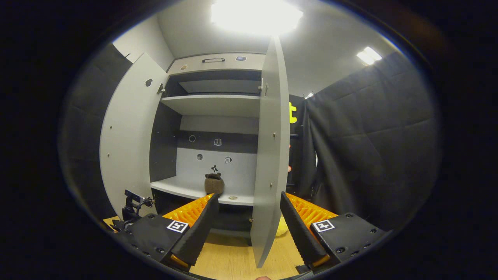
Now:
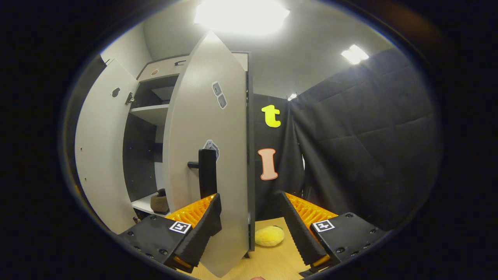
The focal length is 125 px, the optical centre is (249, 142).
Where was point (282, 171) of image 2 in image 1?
[295, 166]
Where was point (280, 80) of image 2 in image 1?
[297, 79]
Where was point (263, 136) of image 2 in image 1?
hidden
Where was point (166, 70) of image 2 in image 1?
[194, 66]
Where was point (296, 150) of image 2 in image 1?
[310, 146]
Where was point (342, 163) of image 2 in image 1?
[352, 160]
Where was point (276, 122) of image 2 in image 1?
[292, 118]
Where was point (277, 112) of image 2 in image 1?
[294, 109]
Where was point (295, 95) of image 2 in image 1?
[311, 93]
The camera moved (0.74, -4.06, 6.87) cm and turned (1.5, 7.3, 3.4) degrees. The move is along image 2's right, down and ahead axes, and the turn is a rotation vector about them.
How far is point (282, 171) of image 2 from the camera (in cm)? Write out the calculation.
Match in image 1: (295, 166)
Lens distortion: too large to triangulate
Depth ≈ 113.0 cm
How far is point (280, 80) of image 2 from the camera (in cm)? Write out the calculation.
Match in image 1: (297, 79)
Lens distortion: too large to triangulate
Depth ≈ 127.1 cm
